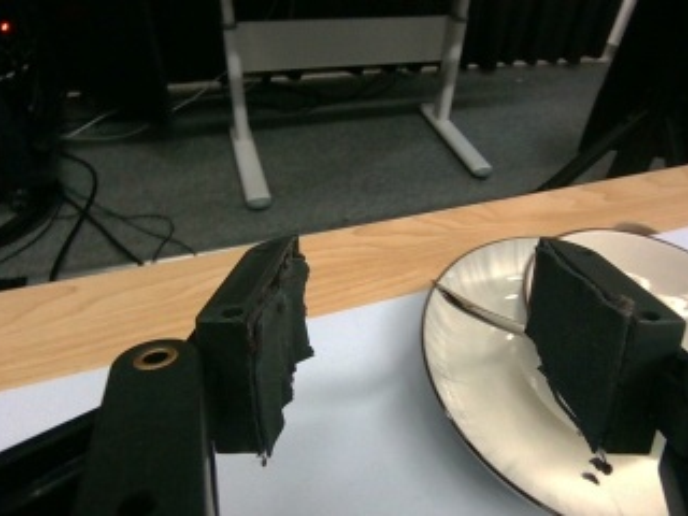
Q1. Report the depth value at point [400, 463]. Give it in m. Reply in plain English.
A1. Measured from the camera, point [400, 463] is 0.221 meters away.

Q2. In this picture, how far from the camera is point [302, 375]? Give it in m. Reply in plain English.
A2. From the viewpoint of this photo, point [302, 375] is 0.255 meters away.

Q3. From the camera, how far is point [381, 78]? Give it in m. Reply in plain English.
A3. The photo places point [381, 78] at a depth of 2.115 meters.

